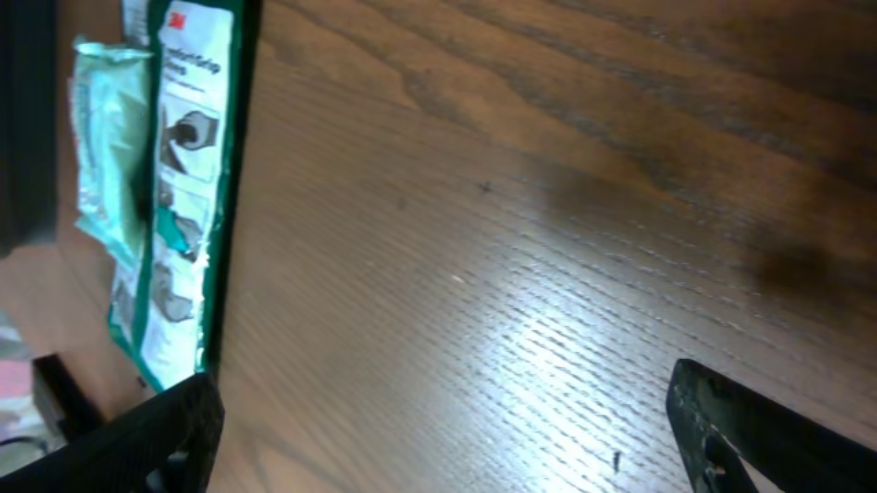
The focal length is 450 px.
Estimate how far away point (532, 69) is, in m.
0.137
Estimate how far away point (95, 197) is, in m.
0.280
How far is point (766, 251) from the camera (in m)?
0.109
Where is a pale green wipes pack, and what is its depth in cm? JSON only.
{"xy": [111, 88], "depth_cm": 24.4}
